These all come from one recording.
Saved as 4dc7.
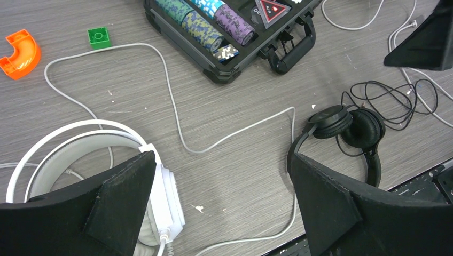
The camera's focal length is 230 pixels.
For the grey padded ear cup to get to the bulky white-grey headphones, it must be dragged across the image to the left.
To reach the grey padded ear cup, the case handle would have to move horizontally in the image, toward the right.
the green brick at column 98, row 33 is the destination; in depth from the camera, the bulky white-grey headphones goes farther
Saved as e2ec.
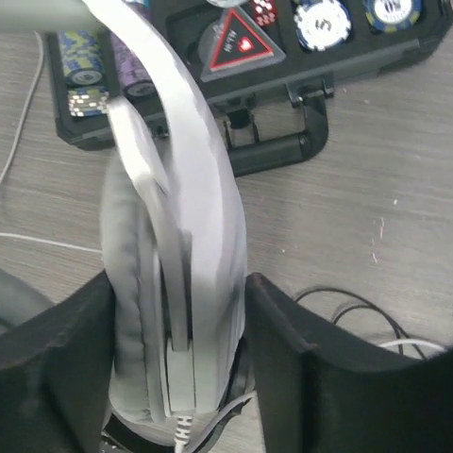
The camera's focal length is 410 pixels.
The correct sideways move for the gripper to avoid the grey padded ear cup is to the right.
